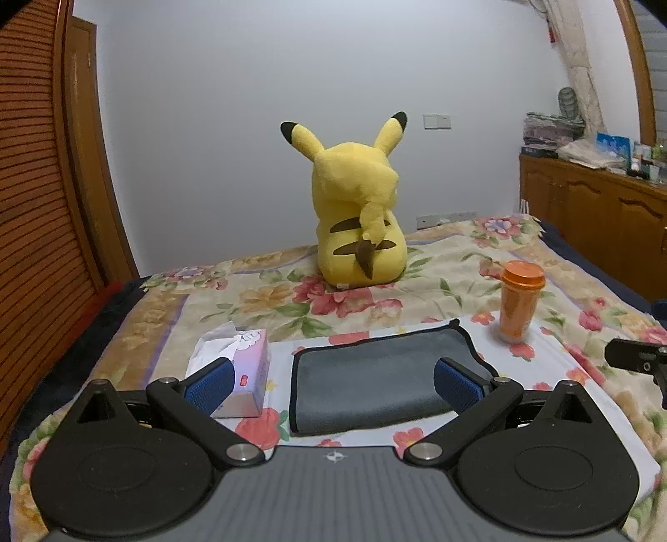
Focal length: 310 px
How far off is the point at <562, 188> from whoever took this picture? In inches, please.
51.9 inches

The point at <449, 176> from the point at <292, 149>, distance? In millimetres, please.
935 millimetres

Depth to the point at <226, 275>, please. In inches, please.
37.4 inches

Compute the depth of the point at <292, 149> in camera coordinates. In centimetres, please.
157.1 centimetres

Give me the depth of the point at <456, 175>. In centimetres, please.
170.4 centimetres

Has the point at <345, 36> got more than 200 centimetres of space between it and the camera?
Nope

